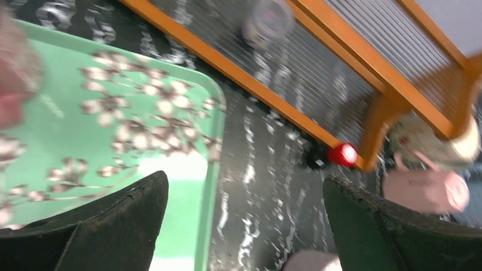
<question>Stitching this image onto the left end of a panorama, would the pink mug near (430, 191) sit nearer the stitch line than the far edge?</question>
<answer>yes</answer>
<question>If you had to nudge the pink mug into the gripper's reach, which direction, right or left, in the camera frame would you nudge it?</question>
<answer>left</answer>
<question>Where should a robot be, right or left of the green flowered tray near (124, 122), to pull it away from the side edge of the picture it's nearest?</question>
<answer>right</answer>
